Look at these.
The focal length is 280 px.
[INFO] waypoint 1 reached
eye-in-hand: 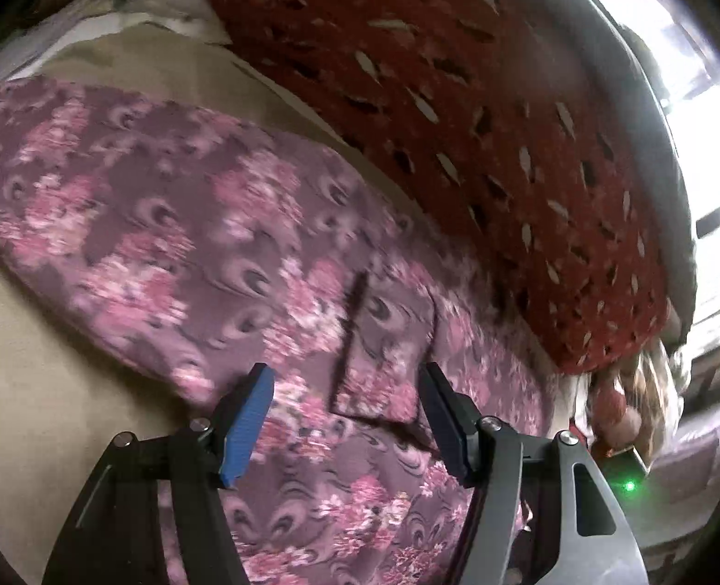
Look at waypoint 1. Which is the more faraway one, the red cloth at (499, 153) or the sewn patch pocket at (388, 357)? The red cloth.
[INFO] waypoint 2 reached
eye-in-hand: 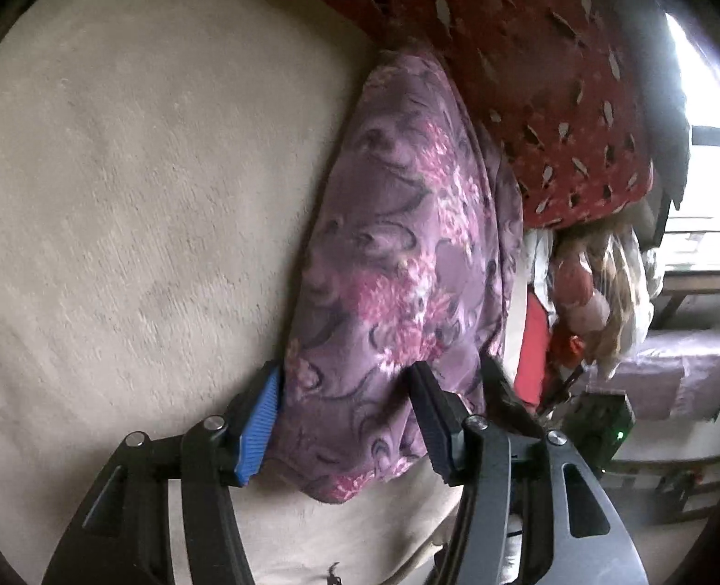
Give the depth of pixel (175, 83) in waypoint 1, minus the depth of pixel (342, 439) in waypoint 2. 8.9 cm.
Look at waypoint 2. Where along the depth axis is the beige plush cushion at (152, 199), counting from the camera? 7.9 cm.
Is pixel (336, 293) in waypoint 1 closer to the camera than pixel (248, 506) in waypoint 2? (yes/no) No.
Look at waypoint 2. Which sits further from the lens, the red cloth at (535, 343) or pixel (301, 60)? The red cloth at (535, 343).
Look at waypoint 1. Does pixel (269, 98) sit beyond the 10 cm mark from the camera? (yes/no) Yes.
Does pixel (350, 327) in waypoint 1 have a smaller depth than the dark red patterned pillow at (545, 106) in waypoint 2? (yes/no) Yes.
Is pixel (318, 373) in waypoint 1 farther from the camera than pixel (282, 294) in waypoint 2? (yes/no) Yes.
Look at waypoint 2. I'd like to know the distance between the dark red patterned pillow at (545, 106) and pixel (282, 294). 37.9 cm.
